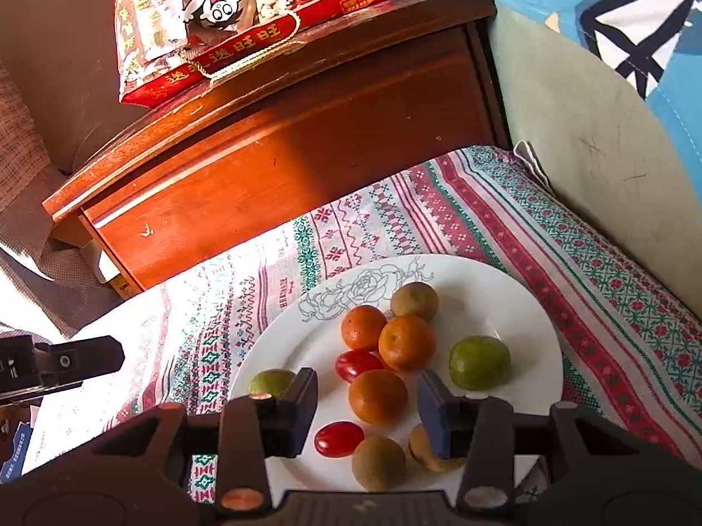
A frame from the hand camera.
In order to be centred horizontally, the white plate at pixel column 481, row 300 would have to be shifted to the left.
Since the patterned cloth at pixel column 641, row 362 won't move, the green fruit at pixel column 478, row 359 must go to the right in the image to meet it.
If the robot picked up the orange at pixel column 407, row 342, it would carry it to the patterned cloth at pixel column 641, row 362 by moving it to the right in the frame.
